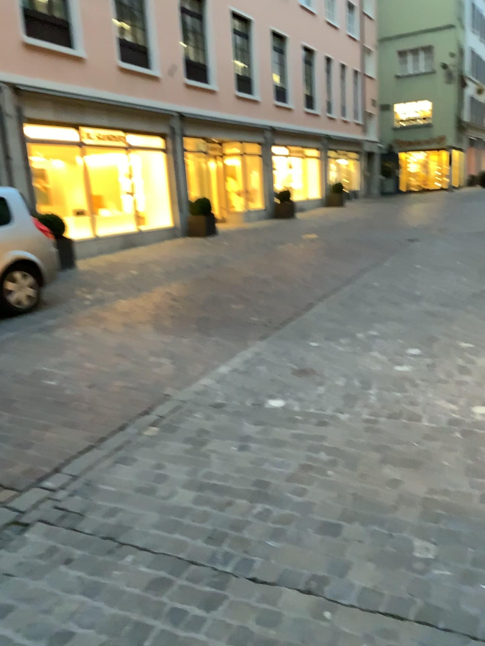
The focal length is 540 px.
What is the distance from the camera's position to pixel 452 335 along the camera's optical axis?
4152 mm

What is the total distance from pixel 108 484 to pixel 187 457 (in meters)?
0.41

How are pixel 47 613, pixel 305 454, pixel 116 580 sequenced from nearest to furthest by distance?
pixel 47 613
pixel 116 580
pixel 305 454

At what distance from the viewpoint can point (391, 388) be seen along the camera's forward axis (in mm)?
3311

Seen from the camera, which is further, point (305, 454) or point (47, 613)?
point (305, 454)

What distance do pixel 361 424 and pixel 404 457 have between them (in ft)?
1.31

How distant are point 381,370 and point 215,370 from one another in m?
1.19

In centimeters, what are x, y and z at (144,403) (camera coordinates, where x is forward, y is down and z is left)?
(347, 56, 63)

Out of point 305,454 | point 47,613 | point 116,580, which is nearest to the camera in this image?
point 47,613

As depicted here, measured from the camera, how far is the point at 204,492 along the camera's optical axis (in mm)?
2398

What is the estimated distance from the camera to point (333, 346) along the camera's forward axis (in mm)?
4273

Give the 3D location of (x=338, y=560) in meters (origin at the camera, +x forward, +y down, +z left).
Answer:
(1.89, 0.85, -0.34)

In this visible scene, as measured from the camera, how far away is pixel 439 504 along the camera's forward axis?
214 centimetres

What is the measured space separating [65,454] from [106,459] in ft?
0.82

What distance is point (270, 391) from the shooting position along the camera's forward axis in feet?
11.5

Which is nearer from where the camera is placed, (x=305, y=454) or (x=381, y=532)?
(x=381, y=532)

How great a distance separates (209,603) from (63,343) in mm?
3396

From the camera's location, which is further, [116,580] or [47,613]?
[116,580]

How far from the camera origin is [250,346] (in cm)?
448

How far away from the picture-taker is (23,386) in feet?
12.6

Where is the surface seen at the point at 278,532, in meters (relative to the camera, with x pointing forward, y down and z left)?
(2.07, 0.83, -0.14)

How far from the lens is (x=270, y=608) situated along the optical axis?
1712 millimetres

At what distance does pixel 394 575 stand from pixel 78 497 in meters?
1.42
